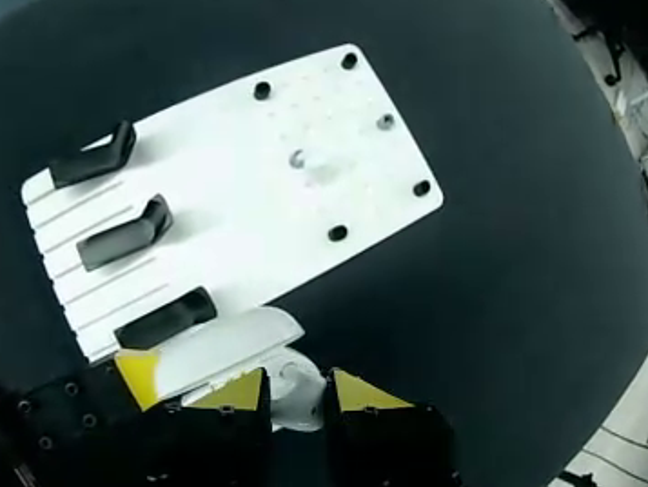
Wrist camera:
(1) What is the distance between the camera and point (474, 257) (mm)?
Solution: Around 318 mm.
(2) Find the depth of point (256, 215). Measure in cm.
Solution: Its depth is about 26.4 cm.
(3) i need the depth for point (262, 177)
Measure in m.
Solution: Somewhere near 0.267 m.
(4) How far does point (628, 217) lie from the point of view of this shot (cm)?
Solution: That's 40.4 cm.
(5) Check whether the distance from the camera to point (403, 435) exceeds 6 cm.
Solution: Yes.
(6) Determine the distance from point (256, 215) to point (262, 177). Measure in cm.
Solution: Approximately 2.8 cm.
